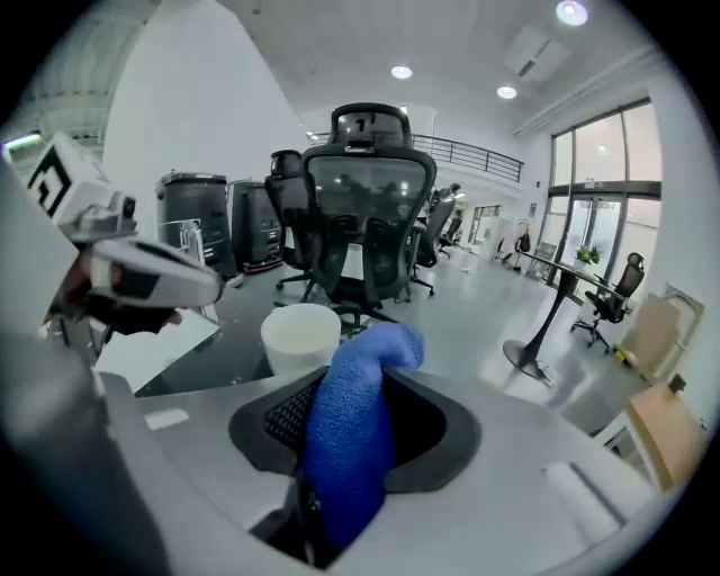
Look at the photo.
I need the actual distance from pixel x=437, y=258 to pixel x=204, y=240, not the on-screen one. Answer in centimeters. 200.9
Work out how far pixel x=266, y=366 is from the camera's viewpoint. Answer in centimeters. 19.3
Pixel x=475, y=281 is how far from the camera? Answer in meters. 2.366
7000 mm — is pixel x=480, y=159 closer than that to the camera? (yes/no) yes
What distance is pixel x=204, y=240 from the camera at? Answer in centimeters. 103.2
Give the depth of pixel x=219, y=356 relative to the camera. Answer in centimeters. 18.8
